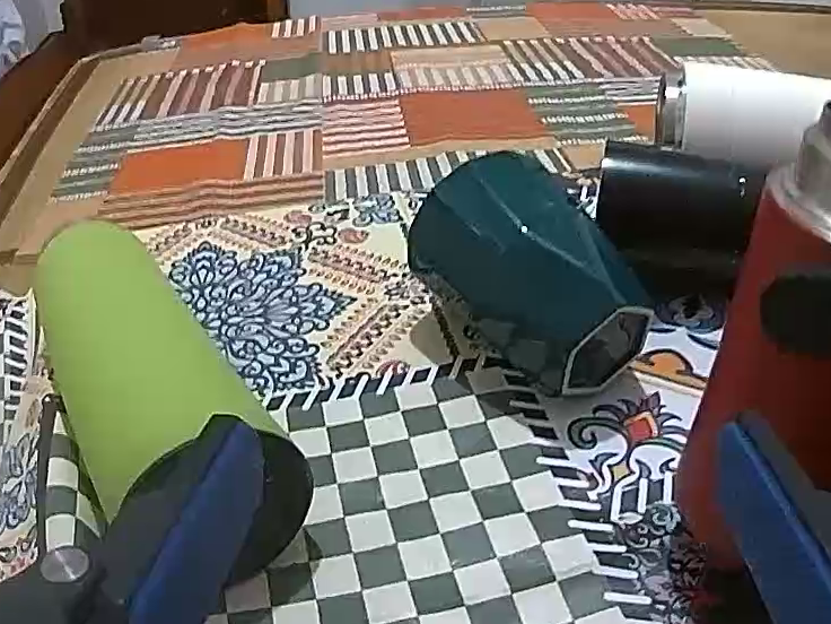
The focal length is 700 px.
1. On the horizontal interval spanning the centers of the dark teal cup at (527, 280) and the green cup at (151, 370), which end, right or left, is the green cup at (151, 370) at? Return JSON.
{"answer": "left"}
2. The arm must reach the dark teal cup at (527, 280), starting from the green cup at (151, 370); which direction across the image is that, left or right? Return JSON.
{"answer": "right"}
